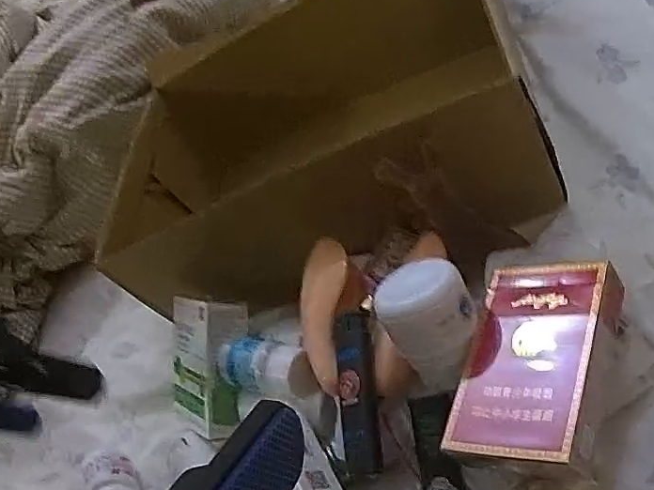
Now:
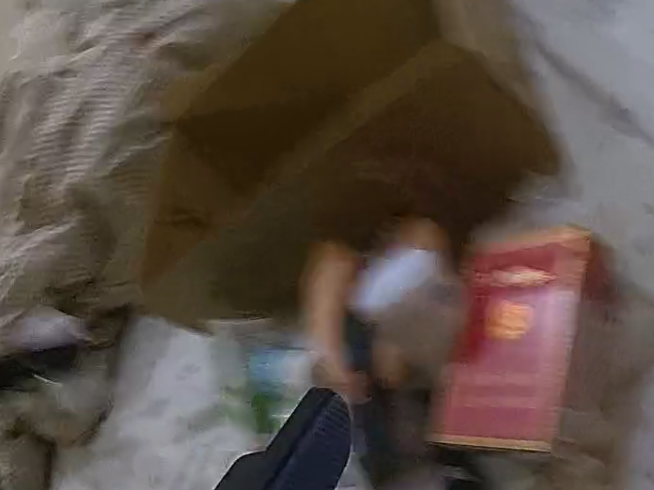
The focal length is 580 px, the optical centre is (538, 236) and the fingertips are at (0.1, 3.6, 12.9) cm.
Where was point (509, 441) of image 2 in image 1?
[524, 451]
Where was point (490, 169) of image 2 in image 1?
[503, 197]
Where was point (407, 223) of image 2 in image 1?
[412, 235]
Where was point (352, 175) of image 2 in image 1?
[370, 176]
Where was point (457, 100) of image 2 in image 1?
[488, 124]
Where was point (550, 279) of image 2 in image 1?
[572, 303]
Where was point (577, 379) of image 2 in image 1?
[591, 400]
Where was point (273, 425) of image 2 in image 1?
[227, 426]
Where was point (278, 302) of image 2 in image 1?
[251, 292]
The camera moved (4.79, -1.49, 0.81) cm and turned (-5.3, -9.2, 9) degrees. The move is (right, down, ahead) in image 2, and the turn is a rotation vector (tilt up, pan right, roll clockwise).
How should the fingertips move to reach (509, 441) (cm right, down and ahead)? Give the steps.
Match in image 1: (524, 451)
Lens distortion: small
Corrected for the turn = (524, 451) rotated by (5.3, 9.2, -9) degrees = (646, 387)
Disparity in x = 646 - 509 = 137 px
Pixels from centre = 646 - 538 = 108 px
Depth = (focal length * move right - pixels from centre * move ahead) / disparity = (580 * 4.79 - 108 * 0.81) / 137 = (2778.2 - 87.48) / 137 = 2690.72 / 137 = 19.6 cm
Right of the camera ~ -1.0 cm
Down from the camera ~ 7.3 cm
From the fingertips = (right, down, depth) - fingertips = (-1.0, 7.3, 19.6) - (0.1, 3.6, 12.9) = (-1.1, 3.7, 6.7) cm
Between the fingers? no
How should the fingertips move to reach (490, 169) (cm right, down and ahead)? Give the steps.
Match in image 1: (503, 197)
Lens distortion: small
Corrected for the turn = (503, 197) rotated by (5.3, 9.2, -9) degrees = (586, 141)
Disparity in x = 586 - 490 = 96 px
Pixels from centre = 586 - 538 = 48 px
Depth = (focal length * move right - pixels from centre * move ahead) / disparity = (580 * 4.79 - 48 * 0.81) / 96 = (2778.2 - 38.88) / 96 = 2739.32 / 96 = 28.5 cm
Right of the camera = (x - centre x) * depth / focal length = (490 - 538) * 28.5 / 580 = -2.4 cm
Down from the camera = (y - centre y) * depth / focal length = (169 - 236) * 28.5 / 580 = -3.3 cm
From the fingertips = (right, down, depth) - fingertips = (-2.4, -3.3, 28.5) - (0.1, 3.6, 12.9) = (-2.5, -6.9, 15.6) cm
Between the fingers? no
